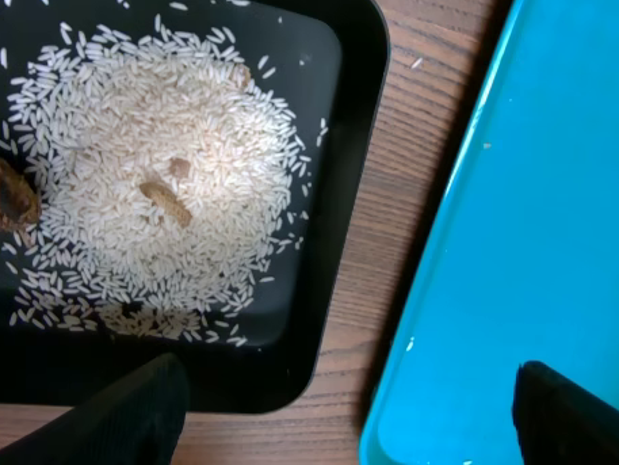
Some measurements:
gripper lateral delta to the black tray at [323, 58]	1.2 cm left
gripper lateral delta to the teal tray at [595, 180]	14.0 cm right
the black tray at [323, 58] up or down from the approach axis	up
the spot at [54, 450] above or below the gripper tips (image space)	below
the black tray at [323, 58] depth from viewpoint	19.9 cm
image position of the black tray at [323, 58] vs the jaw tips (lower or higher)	higher
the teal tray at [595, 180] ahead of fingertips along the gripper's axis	16.5 cm
